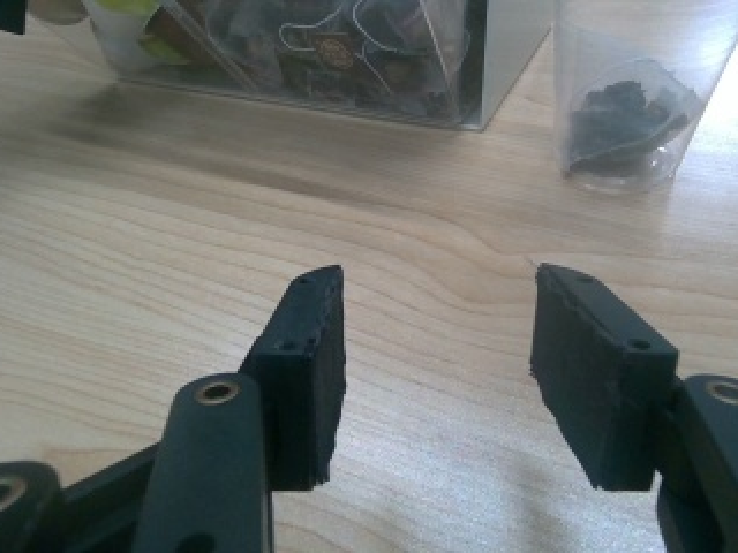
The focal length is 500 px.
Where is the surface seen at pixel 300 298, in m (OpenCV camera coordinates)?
(-0.012, 0.004, 0.088)

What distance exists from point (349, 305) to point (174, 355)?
6.2cm

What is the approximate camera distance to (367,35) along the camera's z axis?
200 mm

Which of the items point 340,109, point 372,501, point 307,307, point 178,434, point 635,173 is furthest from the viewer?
point 340,109

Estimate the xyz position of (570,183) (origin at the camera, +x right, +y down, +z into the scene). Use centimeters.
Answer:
(8.2, -3.8, 19.9)

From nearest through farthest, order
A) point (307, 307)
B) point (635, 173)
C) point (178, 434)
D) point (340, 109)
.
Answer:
point (178, 434) → point (307, 307) → point (635, 173) → point (340, 109)

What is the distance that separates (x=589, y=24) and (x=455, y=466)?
0.139 metres

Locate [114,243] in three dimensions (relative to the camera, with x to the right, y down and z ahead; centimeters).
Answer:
(-11.0, -1.5, 22.3)

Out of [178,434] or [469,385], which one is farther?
[469,385]

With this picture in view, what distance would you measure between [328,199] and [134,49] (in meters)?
0.172

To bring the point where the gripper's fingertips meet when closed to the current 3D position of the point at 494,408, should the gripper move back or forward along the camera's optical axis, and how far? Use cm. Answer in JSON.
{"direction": "forward", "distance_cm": 2.9}

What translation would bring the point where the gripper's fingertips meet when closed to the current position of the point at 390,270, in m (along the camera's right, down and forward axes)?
(-0.007, -0.009, 0.072)

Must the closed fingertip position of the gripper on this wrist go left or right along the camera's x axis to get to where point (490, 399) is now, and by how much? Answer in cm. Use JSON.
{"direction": "right", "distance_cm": 2.0}

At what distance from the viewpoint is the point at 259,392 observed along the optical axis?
69mm

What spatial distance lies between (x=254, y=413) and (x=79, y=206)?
0.226m

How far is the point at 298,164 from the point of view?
0.241 m

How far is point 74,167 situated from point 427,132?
188 millimetres

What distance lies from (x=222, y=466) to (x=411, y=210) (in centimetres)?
15.9

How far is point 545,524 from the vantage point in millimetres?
119

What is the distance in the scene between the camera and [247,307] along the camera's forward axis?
0.601ft

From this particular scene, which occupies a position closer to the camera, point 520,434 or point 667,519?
point 667,519

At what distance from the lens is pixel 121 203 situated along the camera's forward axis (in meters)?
0.243

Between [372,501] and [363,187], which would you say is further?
[363,187]

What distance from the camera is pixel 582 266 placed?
17.0 cm

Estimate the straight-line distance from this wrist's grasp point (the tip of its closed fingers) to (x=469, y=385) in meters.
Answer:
0.046

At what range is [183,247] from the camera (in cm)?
21.3

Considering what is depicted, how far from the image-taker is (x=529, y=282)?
0.554 ft
